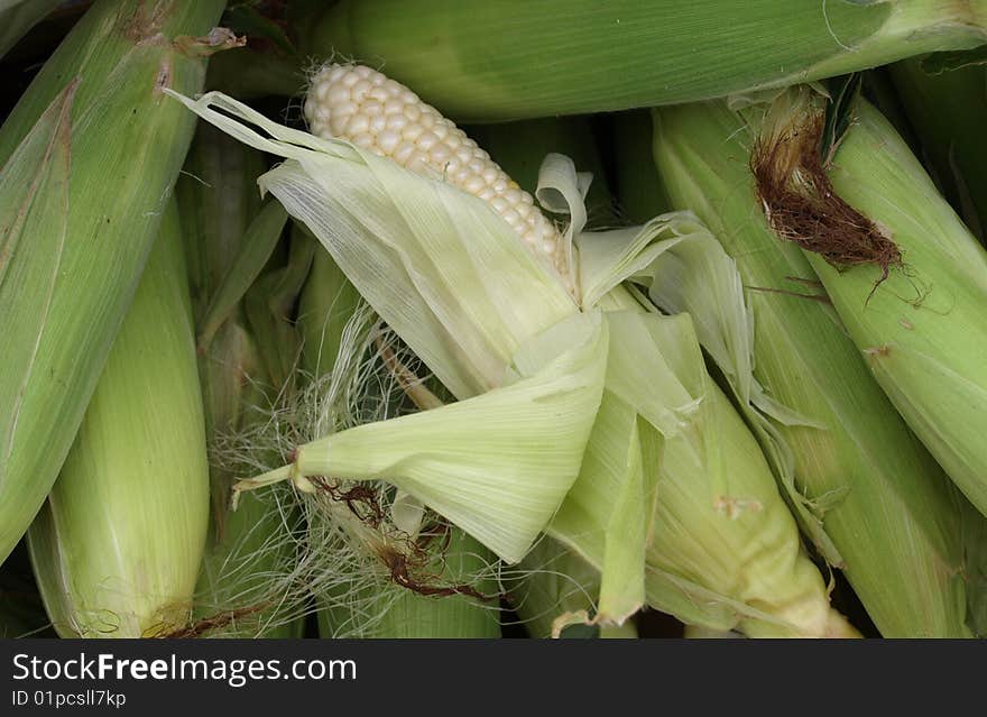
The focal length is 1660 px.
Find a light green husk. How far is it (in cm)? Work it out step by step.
Pixel: (546, 396)
Edge pixels: (182, 99), (849, 632)
Apparent span = √((849 − 182)² + (632 − 99)²) = 854 px
Physical span ≈ 27.9 cm
Distance = focal length × physical span ÷ apparent span = 1660 × 27.9 ÷ 854 = 54.2 cm
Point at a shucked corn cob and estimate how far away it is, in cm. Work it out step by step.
Pixel: (691, 480)
Edge pixels: (292, 198), (852, 633)
Apparent span = √((852 − 292)² + (633 − 198)²) = 709 px
Physical span ≈ 23.2 cm
Distance = focal length × physical span ÷ apparent span = 1660 × 23.2 ÷ 709 = 54.3 cm
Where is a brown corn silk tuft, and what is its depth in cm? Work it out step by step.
Pixel: (398, 543)
Edge pixels: (315, 476), (492, 599)
Apparent span = √((492 − 315)² + (599 − 476)²) = 216 px
Physical span ≈ 7.4 cm
Distance = focal length × physical span ÷ apparent span = 1660 × 7.4 ÷ 216 = 56.9 cm
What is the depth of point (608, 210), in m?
0.667
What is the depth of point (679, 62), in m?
0.564
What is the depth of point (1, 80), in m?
0.686
